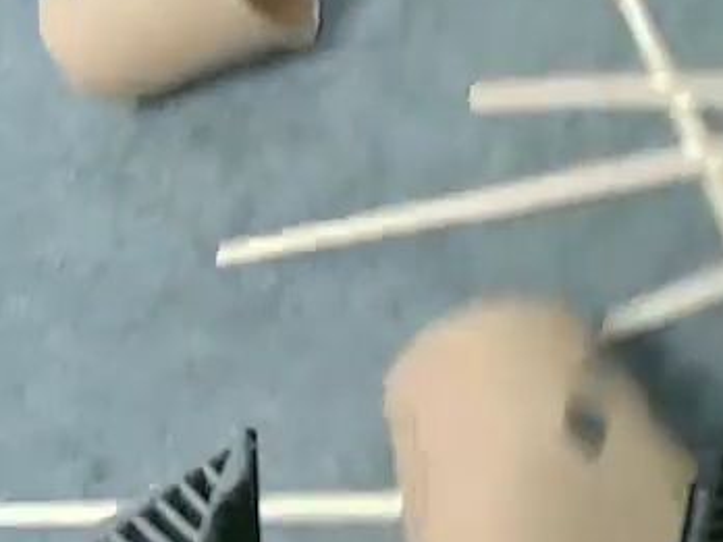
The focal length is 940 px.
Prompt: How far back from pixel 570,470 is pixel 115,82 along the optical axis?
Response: 19.6 centimetres more distance.

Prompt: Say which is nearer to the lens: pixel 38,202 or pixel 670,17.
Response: I'd say pixel 670,17.

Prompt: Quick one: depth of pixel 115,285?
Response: Looks like 32.7 centimetres.

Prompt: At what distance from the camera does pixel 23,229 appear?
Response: Approximately 36.6 centimetres.

